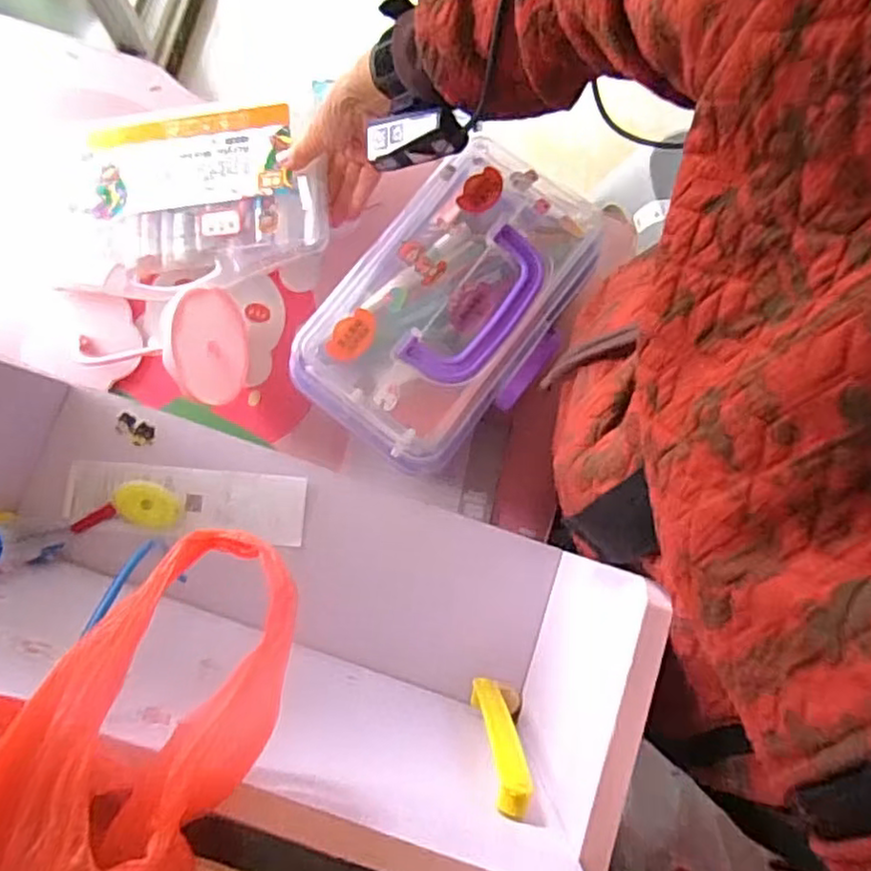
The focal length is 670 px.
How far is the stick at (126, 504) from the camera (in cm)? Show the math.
Edges: (70, 524), (182, 520)
Actual size ≈ 7.8 cm
Size in pixels = √((182 - 70)² + (524 - 520)²) = 112 px
Depth = focal length · actual size / size in pixels = 670 · 7.8 / 112 = 46.7 cm
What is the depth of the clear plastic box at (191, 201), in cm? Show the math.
Edges: (54, 256), (322, 198)
Actual size ≈ 24.6 cm
Size in pixels = √((322 - 54)² + (256 - 198)²) = 274 px
Depth = focal length · actual size / size in pixels = 670 · 24.6 / 274 = 60.2 cm
